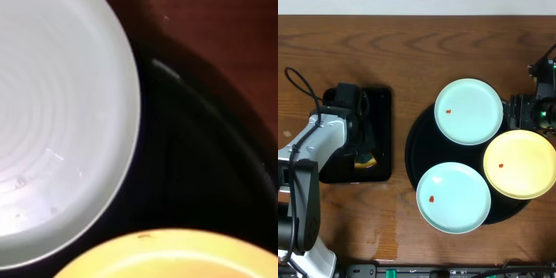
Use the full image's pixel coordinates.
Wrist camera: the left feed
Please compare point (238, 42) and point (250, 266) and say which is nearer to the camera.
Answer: point (250, 266)
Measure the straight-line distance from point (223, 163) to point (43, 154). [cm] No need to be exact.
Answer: 10
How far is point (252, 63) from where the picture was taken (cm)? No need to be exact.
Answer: 31
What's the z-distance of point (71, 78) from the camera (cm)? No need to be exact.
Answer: 29
